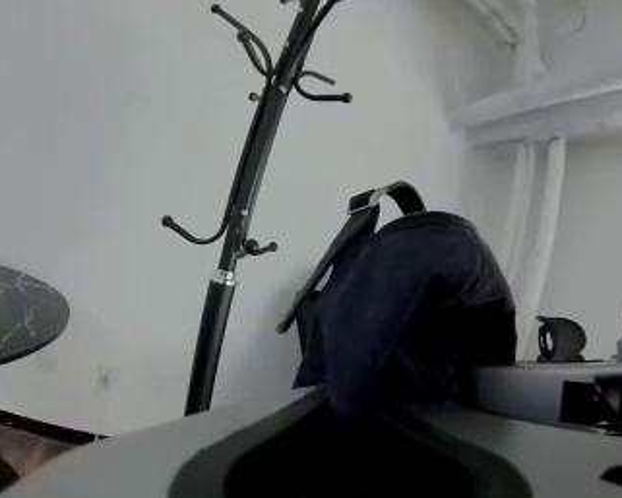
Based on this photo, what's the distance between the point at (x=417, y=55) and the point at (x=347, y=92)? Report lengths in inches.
Around 22.4 inches
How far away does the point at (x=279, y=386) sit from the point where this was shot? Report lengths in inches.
Around 49.2 inches
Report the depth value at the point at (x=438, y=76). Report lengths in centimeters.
Around 147.5 centimeters
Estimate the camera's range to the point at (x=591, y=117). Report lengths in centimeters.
Around 94.0 centimeters
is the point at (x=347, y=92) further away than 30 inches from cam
Yep
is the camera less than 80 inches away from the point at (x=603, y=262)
Yep
